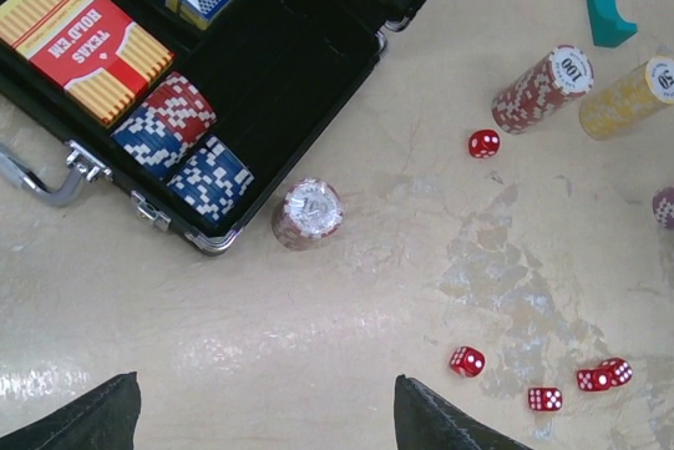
- Is the fingertip distance to the orange-red card box near (x=89, y=43) shorter than 17 inches?
- Yes.
- Project the fingertip-to-black briefcase near (x=295, y=67) vector onto the approach axis: how long is it in inches?
- About 11.7 inches.
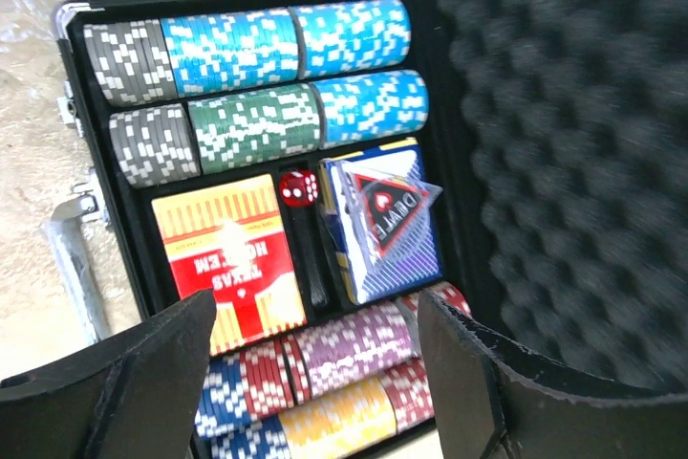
- Is the fingertip distance to the orange-red card box near (x=227, y=254) shorter than 7.7 inches?
- Yes.
- Project the fingertip-to-blue deck near (x=412, y=265) vector onto the approach axis: how long is it in inches?
- About 3.2 inches.
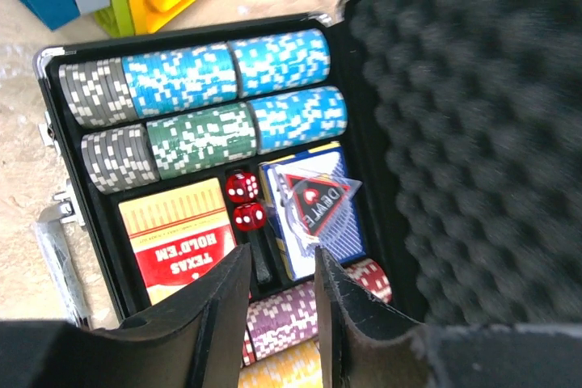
- Is the fingertip distance to the blue deck near (x=342, y=234) shorter than 3 inches?
- No.
- Project the fingertip-to-orange-red card box near (x=179, y=238) vector onto the approach axis: how long is it in inches?
- About 2.2 inches.
